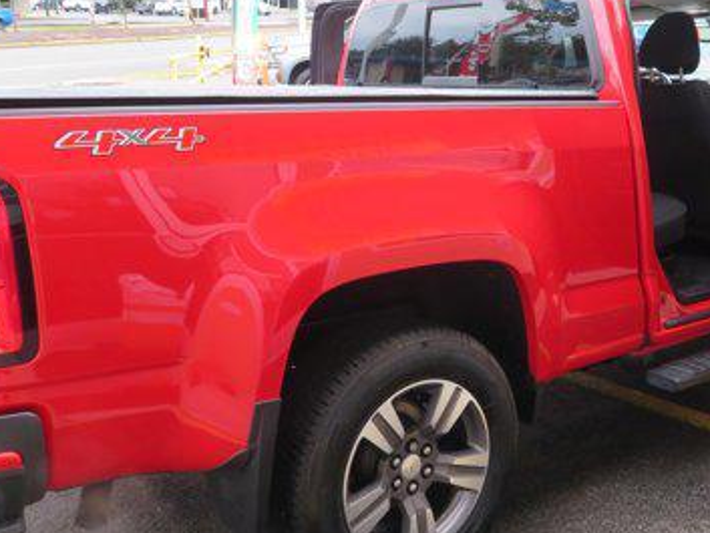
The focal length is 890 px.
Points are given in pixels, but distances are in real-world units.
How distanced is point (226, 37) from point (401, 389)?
3898cm

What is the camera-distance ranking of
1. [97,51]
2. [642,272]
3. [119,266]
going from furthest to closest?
[97,51] → [642,272] → [119,266]

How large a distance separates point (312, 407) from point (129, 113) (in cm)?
91

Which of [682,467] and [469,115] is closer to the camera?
[469,115]

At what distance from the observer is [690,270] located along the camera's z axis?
393 cm

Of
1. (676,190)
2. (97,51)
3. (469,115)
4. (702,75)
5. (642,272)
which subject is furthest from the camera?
(97,51)

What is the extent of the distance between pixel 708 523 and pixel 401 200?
169 cm

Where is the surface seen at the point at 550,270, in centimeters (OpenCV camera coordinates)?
(63, 1, 285)

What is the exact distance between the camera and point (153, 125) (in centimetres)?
208

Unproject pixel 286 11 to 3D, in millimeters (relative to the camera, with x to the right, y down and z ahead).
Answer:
(-5555, -20948, 72952)

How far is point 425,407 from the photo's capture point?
2675 mm

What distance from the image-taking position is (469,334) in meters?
2.88

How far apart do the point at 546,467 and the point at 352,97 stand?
6.16ft

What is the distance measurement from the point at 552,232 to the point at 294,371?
0.95 meters

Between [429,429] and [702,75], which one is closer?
[429,429]

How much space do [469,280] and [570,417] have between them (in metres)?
1.50

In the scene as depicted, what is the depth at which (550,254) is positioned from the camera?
9.31ft

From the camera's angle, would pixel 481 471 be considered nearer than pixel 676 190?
Yes

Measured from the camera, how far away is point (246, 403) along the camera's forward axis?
2.27 m

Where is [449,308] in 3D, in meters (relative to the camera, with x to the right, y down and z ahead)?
(0.31, 0.14, 2.89)

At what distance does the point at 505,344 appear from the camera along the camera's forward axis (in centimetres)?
298

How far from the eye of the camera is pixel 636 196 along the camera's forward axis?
3.06m

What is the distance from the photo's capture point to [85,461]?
2.17 m
